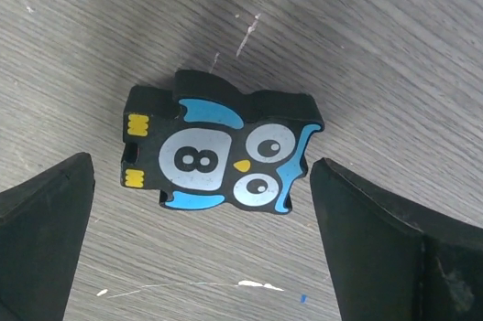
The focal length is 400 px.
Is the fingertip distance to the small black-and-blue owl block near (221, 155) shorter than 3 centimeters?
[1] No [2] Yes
2
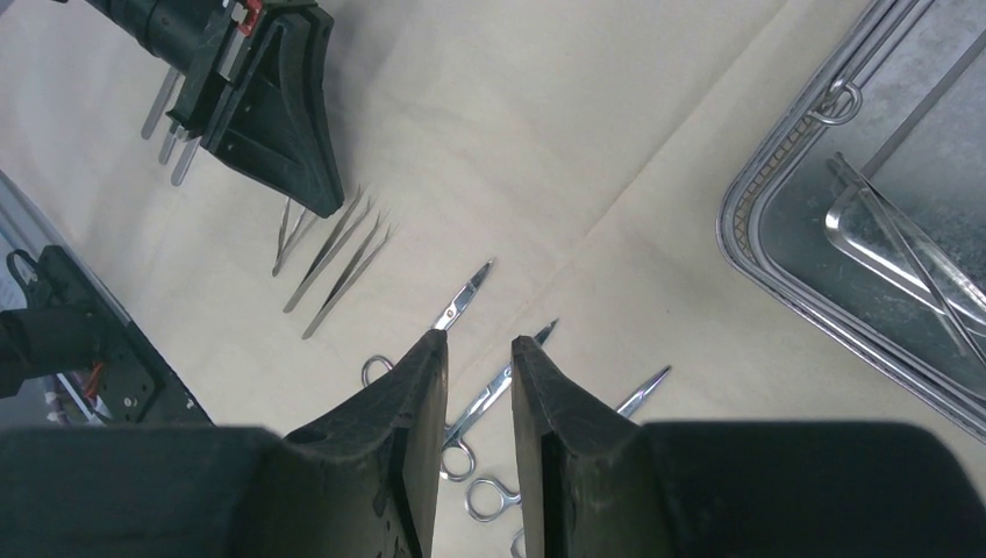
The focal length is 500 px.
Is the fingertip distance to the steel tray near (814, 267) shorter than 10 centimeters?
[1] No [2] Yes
1
